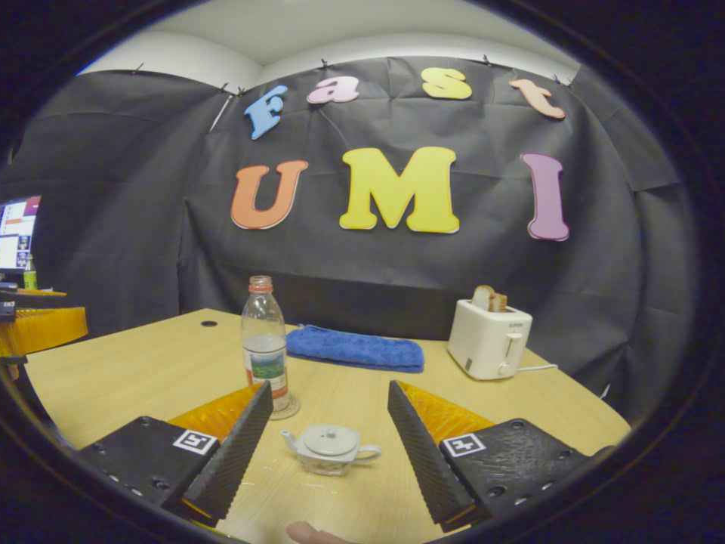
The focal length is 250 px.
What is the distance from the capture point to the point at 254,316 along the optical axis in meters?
0.258

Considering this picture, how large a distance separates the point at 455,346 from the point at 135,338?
83.7 centimetres

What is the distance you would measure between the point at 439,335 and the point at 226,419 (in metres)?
0.677

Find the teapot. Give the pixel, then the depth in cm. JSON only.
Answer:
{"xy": [329, 449], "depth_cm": 15.7}

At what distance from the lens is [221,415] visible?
79 mm

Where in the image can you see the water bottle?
[264, 344]

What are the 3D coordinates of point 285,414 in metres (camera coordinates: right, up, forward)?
(-0.104, -0.230, 0.273)

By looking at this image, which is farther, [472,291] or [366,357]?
[472,291]

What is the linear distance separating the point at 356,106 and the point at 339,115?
0.273ft

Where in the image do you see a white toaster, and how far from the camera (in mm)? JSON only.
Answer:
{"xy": [490, 344], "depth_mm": 409}

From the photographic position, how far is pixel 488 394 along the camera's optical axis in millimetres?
358

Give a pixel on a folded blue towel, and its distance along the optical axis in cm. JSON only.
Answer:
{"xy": [355, 350], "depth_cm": 52.0}

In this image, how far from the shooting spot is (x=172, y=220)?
78.3 centimetres

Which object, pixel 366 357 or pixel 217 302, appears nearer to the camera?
pixel 366 357

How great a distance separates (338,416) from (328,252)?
549 millimetres

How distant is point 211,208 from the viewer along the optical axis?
32.90 inches

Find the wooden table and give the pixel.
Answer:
(529, 408)

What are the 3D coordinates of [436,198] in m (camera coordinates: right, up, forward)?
(0.225, 0.247, 0.662)

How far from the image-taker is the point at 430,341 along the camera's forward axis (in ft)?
2.213

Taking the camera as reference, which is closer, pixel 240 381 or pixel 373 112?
pixel 240 381

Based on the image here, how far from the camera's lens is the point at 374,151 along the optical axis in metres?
0.716

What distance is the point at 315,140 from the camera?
795 mm
